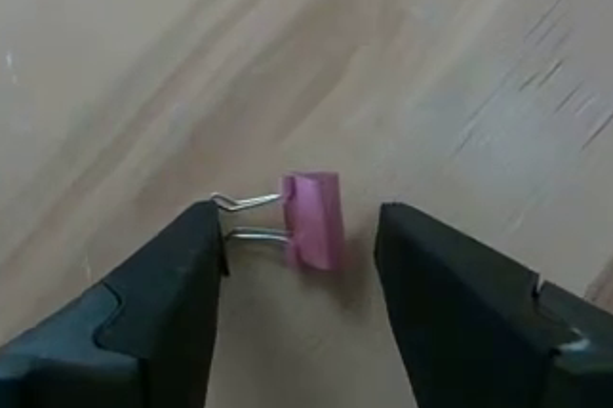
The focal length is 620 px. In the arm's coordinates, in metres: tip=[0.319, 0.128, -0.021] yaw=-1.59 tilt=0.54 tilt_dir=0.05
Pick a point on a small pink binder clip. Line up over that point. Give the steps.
Small pink binder clip: pixel (307, 222)
Going straight down, the gripper lands at: (310, 235)
Error right in the image ≈ -0.001 m
Error up in the image ≈ 0.002 m
Image right, in the arm's axes = (cos(yaw), sin(yaw)) = (cos(-1.59), sin(-1.59)) = (-0.019, -1.000)
Image up, in the arm's axes = (-sin(yaw), cos(yaw)) = (1.000, -0.019)
Move = error right · image right + error up · image up = -0.001 · (-0.019, -1.000) + 0.002 · (1.000, -0.019) = (0.002, 0.001) m
Goal = tip + move = (0.319, 0.128) + (0.002, 0.001) = (0.321, 0.129) m
Distance to move = √(0.002² + 0.001²) = 0.002 m
Lined up before moving (within 0.02 m)? 0.002 < 0.02, so yes
